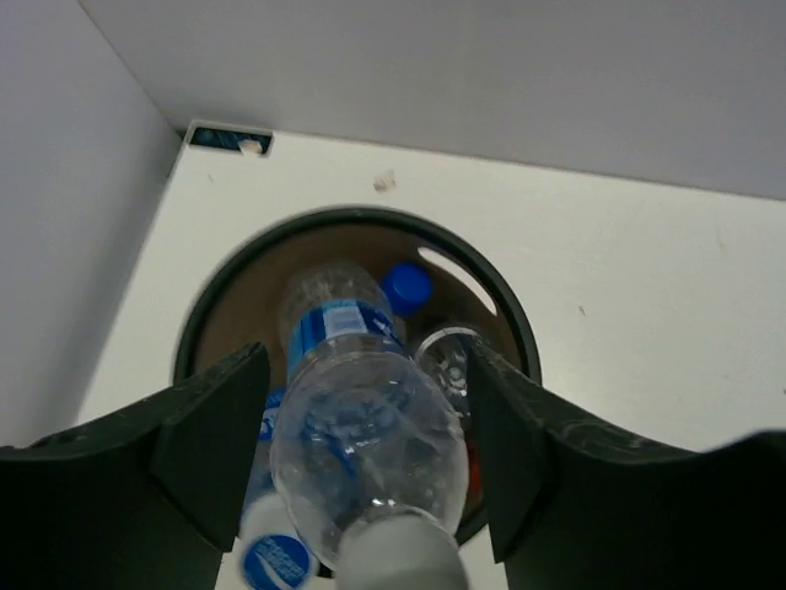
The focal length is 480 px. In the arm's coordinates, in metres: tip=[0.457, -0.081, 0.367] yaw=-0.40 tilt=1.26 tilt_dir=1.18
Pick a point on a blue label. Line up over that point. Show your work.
Blue label: pixel (276, 562)
Going straight down, the gripper lands at: (391, 445)
Offset right in the picture ≈ -0.042 m
Offset up in the picture ≈ -0.069 m
Picture right, in the arm's axes = (cos(yaw), sin(yaw)) = (cos(-0.40), sin(-0.40)) = (0.921, -0.389)
Picture up, in the arm's axes = (-sin(yaw), cos(yaw)) = (0.389, 0.921)
Move = offset right × picture right + offset up × picture up = -0.042 × (0.921, -0.389) + (-0.069) × (0.389, 0.921) = (-0.066, -0.047) m
New position = tip + move = (0.457, -0.081) + (-0.066, -0.047) = (0.391, -0.128) m
Distance to move = √((-0.066)² + (-0.047)²) = 0.081 m
Lined up to begin with (within 0.02 m)? 0.081 ≥ 0.02, so no
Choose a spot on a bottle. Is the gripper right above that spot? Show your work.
Bottle: pixel (370, 451)
Going straight down, the gripper lands at: (391, 445)
Offset right in the picture ≈ 0.002 m
Offset up in the picture ≈ -0.030 m
Picture right, in the arm's axes = (cos(yaw), sin(yaw)) = (cos(-0.40), sin(-0.40)) = (0.921, -0.389)
Picture up, in the arm's axes = (-sin(yaw), cos(yaw)) = (0.389, 0.921)
Move = offset right × picture right + offset up × picture up = 0.002 × (0.921, -0.389) + (-0.030) × (0.389, 0.921) = (-0.010, -0.028) m
New position = tip + move = (0.457, -0.081) + (-0.010, -0.028) = (0.447, -0.109) m
Distance to move = √((-0.010)² + (-0.028)²) = 0.030 m
Lined up (within 0.02 m)? 0.030 ≥ 0.02, so no
